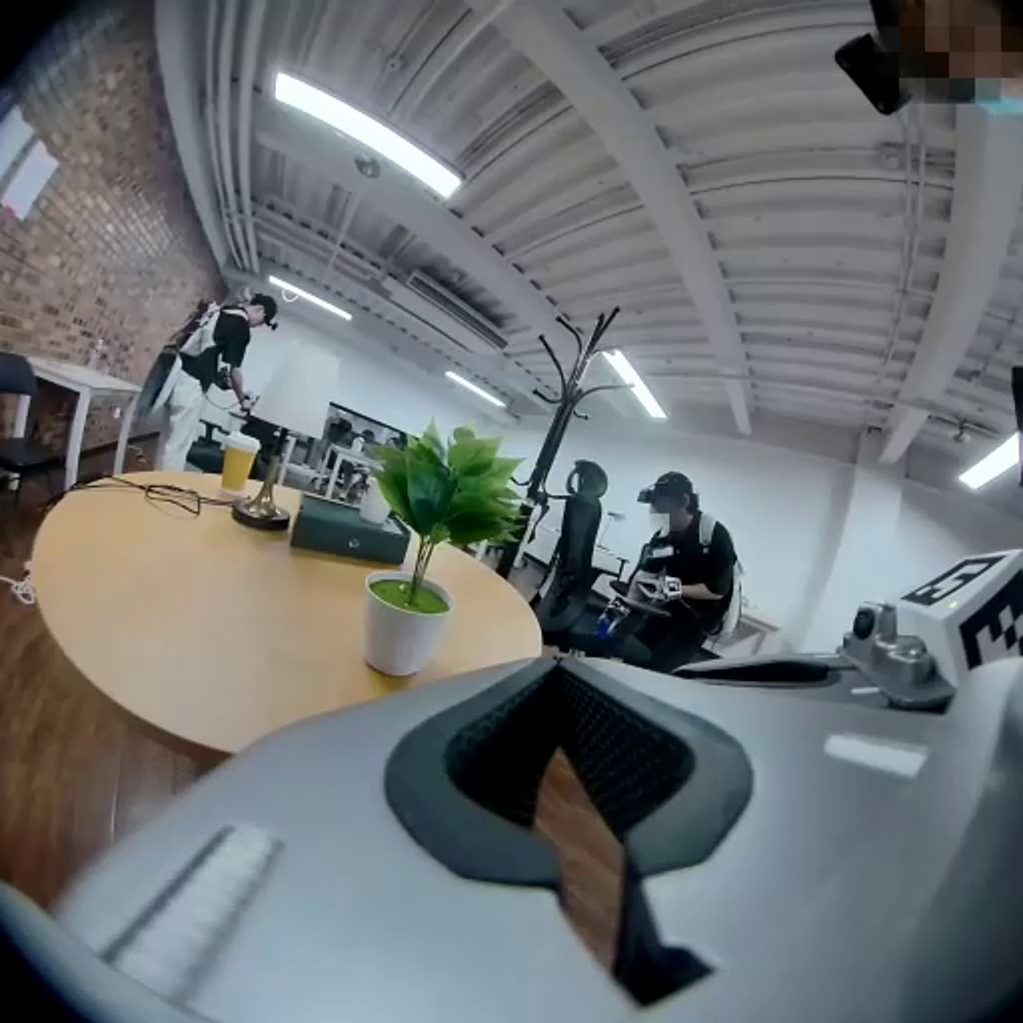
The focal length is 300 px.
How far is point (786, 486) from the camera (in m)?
2.89
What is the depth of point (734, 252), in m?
1.41
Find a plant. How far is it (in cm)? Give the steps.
Position in the image: (452, 492)
Endpoints: (403, 520), (513, 491)
Size in pixels = √((513 − 403)² + (520 − 491)²) = 114 px
True size ≈ 11.3 cm
Distance = focal length × true size ÷ size in pixels = 300 × 11.3 ÷ 114 = 29.7 cm
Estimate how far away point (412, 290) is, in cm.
255.3
